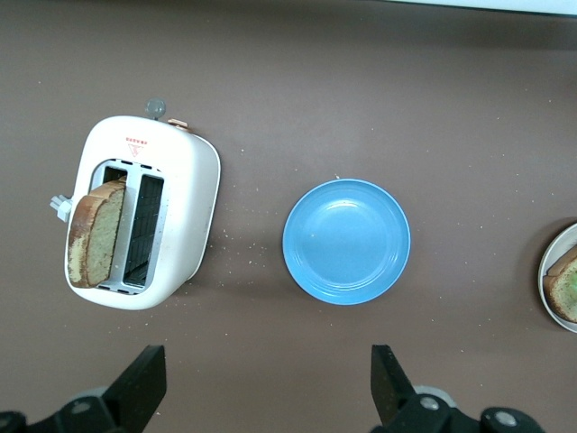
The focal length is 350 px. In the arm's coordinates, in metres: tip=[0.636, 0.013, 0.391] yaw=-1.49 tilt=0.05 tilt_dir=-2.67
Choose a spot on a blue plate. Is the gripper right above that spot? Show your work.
Blue plate: at (347, 234)
Going straight down, the gripper lands at: (281, 227)
Gap right in the image ≈ 0.105 m
Gap up in the image ≈ -0.014 m
Image right, in the arm's axes = (cos(yaw), sin(yaw)) = (cos(-1.49), sin(-1.49)) = (0.081, -0.997)
Image up, in the arm's axes = (-sin(yaw), cos(yaw)) = (0.997, 0.081)
Move = gap right × image right + gap up × image up = 0.105 × (0.081, -0.997) + (-0.014) × (0.997, 0.081) = (-0.005, -0.106) m
New position = tip + move = (0.636, 0.013) + (-0.005, -0.106) = (0.631, -0.093) m
Length of the move = √((-0.005)² + (-0.106)²) = 0.106 m
Lined up (within 0.02 m)? 0.106 ≥ 0.02, so no
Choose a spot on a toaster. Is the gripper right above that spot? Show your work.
Toaster: at (169, 167)
Going straight down, the gripper lands at: (281, 227)
Gap right in the image ≈ -0.120 m
Gap up in the image ≈ 0.094 m
Image right, in the arm's axes = (cos(yaw), sin(yaw)) = (cos(-1.49), sin(-1.49)) = (0.081, -0.997)
Image up, in the arm's axes = (-sin(yaw), cos(yaw)) = (0.997, 0.081)
Move = gap right × image right + gap up × image up = -0.120 × (0.081, -0.997) + 0.094 × (0.997, 0.081) = (0.084, 0.127) m
New position = tip + move = (0.636, 0.013) + (0.084, 0.127) = (0.720, 0.140) m
Length of the move = √(0.084² + 0.127²) = 0.152 m
Lined up (within 0.02 m)? 0.152 ≥ 0.02, so no
